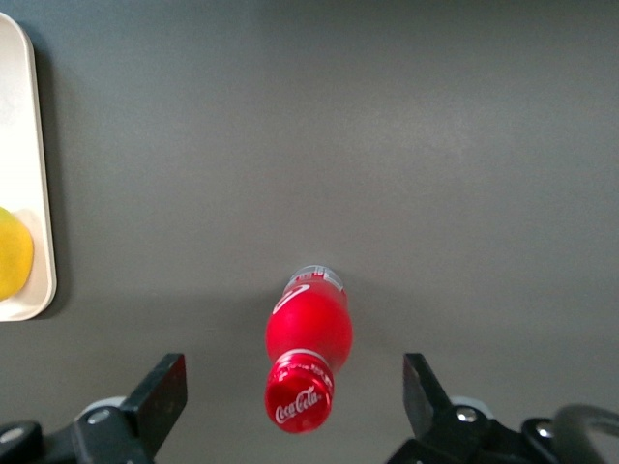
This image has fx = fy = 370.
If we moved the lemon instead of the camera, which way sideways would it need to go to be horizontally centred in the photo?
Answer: Right.
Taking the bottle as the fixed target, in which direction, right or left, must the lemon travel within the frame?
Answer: Right.
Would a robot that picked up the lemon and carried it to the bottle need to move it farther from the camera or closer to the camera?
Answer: Closer.
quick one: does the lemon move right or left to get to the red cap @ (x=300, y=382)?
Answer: Right.
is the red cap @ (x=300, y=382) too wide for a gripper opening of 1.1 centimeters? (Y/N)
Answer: Y.
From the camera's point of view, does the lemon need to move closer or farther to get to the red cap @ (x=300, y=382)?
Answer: Closer.
